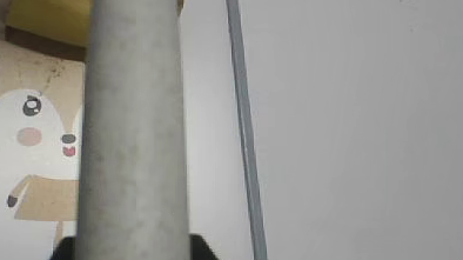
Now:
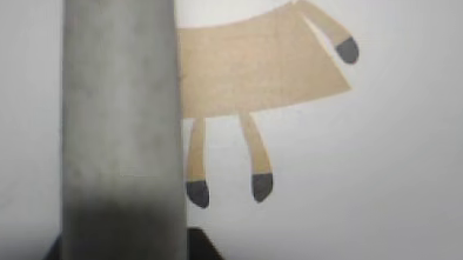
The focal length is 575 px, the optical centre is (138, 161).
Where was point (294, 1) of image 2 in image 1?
hidden
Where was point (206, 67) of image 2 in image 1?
[66, 196]
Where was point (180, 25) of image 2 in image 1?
[55, 177]
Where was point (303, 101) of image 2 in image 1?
hidden
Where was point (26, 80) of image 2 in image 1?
out of view
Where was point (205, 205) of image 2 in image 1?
out of view
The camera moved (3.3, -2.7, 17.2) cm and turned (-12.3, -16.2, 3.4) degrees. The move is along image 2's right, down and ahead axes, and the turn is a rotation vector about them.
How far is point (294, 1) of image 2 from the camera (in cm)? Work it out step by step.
Match in image 1: hidden, so can't triangulate
Estimated depth ≈ 13.7 cm
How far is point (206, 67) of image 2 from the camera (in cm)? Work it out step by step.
Match in image 1: (66, 196)
Lens distortion: small
Corrected for the turn = (66, 196) rotated by (12.3, 16.2, -3.4) degrees = (229, 70)
Shift in x = 229 − 206 = 23 px
Pixels from centre = 229 − 138 = 91 px
Depth = (focal length × move right − pixels from centre × move ahead) / shift = (575 × 3.3 − 91 × 17.2) / 23 = (1897.5 − 1565.2) / 23 = 332.3 / 23 = 14.4 cm
